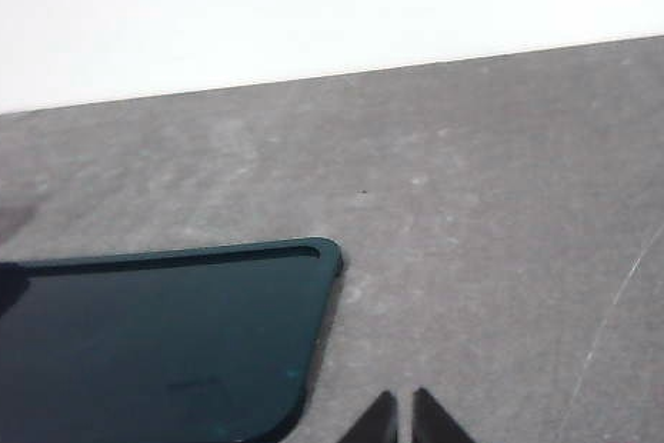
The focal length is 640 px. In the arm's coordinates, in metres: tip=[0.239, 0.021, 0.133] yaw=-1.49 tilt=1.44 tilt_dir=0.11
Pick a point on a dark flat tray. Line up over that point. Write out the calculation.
Dark flat tray: at (120, 346)
Going straight down, the gripper lands: below the picture
Error right in the picture ≈ -0.174 m
Error up in the picture ≈ 0.186 m
Picture right, in the arm's axes = (cos(yaw), sin(yaw)) = (cos(-1.49), sin(-1.49)) = (0.081, -0.997)
Picture up, in the arm's axes = (-sin(yaw), cos(yaw)) = (0.997, 0.081)
Move = error right × picture right + error up × picture up = -0.174 × (0.081, -0.997) + 0.186 × (0.997, 0.081) = (0.171, 0.189) m
Target = tip + move = (0.239, 0.021) + (0.171, 0.189) = (0.410, 0.210) m
Length of the move = √(0.171² + 0.189²) = 0.255 m
Lined up before the move (within 0.02 m)? 0.255 ≥ 0.02, so no
